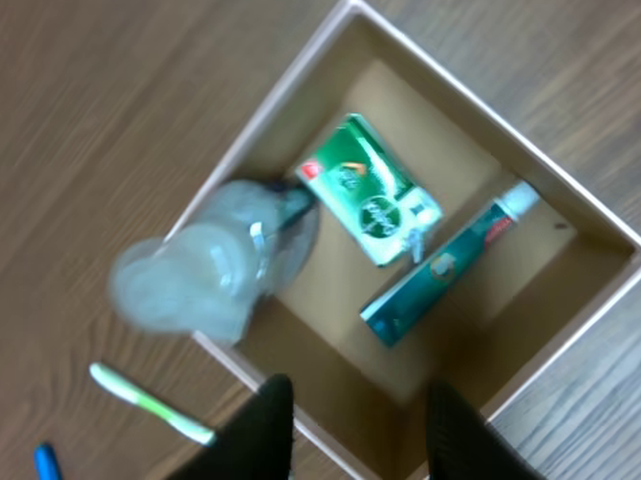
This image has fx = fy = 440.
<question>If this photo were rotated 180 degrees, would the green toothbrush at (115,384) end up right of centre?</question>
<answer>yes</answer>
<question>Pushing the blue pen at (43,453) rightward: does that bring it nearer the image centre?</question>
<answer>yes</answer>
